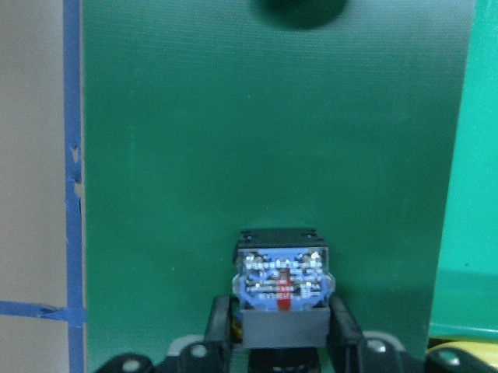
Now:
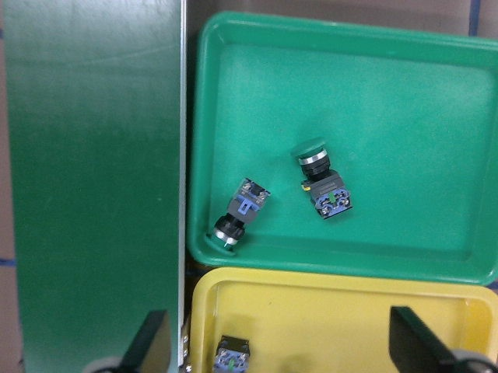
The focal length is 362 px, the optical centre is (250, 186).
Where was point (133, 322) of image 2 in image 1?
out of view
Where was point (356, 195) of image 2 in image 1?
out of view
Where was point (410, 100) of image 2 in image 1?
out of view
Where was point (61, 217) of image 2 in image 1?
[188, 254]
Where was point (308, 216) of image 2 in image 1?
out of view
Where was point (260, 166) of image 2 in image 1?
out of view
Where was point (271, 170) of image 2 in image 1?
out of view
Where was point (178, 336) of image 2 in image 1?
out of view
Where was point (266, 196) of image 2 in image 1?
out of view
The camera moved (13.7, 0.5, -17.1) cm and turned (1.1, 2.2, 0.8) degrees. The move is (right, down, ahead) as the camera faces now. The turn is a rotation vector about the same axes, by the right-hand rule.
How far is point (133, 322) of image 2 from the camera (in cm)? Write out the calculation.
Same point in image 1: out of view, so can't triangulate
Depth ≈ 33.8 cm
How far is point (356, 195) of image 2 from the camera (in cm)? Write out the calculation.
Same point in image 1: out of view, so can't triangulate
Depth ≈ 39.5 cm
